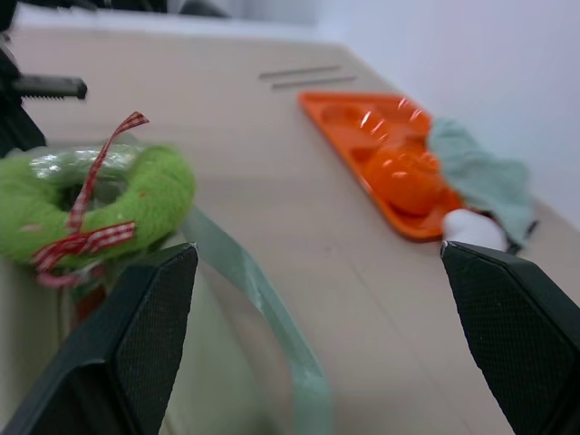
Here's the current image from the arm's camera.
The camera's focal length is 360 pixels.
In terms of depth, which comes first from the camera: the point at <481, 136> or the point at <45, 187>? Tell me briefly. the point at <45, 187>
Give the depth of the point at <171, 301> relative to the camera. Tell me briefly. Estimated at 8.0cm.
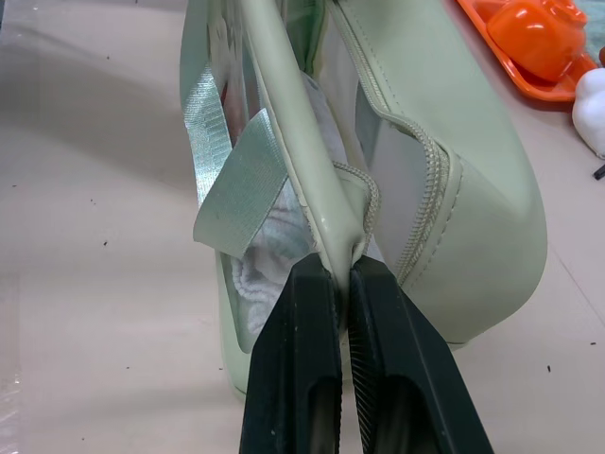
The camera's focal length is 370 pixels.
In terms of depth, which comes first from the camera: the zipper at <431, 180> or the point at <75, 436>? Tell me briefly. the zipper at <431, 180>
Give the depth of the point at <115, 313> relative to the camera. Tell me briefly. Estimated at 20.6cm.
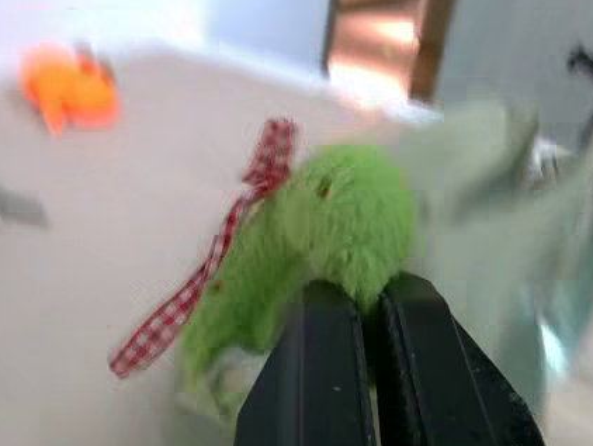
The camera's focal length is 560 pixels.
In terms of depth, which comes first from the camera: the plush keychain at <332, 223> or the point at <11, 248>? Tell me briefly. the plush keychain at <332, 223>
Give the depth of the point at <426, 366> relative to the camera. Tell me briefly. Estimated at 6.7cm.
